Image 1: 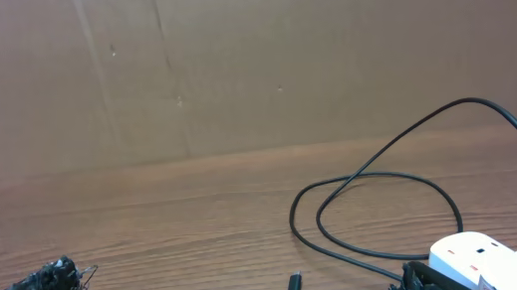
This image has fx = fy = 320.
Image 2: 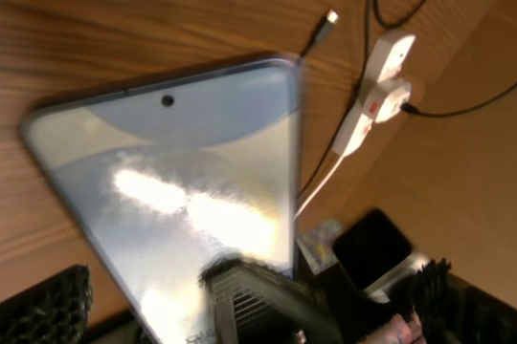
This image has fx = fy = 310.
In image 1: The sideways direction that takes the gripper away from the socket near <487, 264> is left.
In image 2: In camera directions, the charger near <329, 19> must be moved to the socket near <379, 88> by 98 mm to the right, 33 mm down and 117 mm forward.
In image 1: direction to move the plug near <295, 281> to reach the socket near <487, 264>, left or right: right
